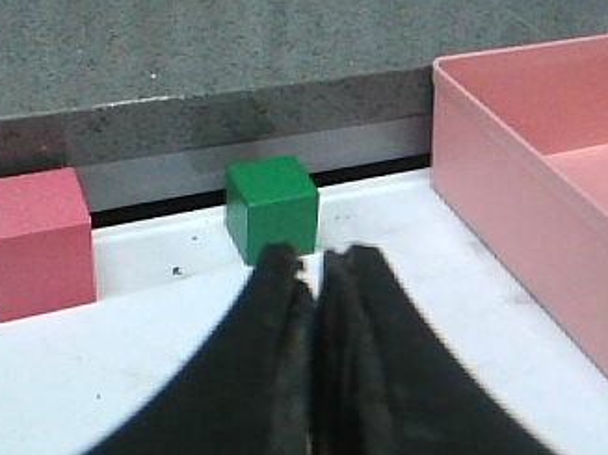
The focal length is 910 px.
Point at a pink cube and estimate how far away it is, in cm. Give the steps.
Location: (28, 218)
Edges: (25, 175), (47, 311)
Size in the image = √((47 − 25)² + (311 − 175)²) = 138 px
True size ≈ 8.1 cm
Depth = focal length × true size / size in the image = 910 × 8.1 / 138 = 53.4 cm
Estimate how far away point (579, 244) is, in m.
0.516
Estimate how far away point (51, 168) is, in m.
0.577
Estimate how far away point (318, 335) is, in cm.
11.3
